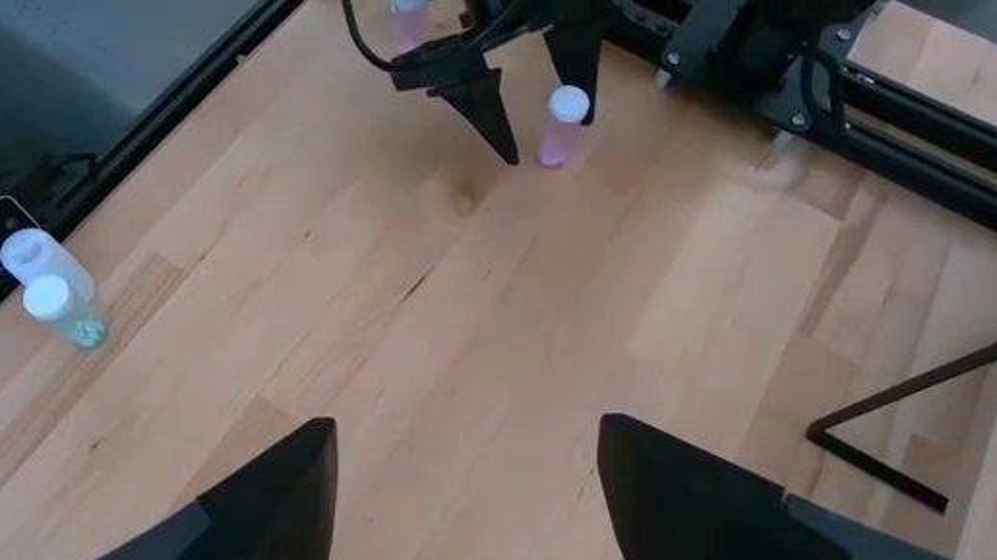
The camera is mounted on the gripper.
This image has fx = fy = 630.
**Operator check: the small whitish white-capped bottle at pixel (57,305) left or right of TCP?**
left

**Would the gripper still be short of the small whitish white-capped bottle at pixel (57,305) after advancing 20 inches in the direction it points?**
no

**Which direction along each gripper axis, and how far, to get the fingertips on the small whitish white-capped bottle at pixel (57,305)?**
8.9 inches to the left, 2.1 inches down and 10.0 inches forward

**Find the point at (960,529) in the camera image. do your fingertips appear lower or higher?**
higher

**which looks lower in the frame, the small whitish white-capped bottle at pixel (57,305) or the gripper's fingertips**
the gripper's fingertips

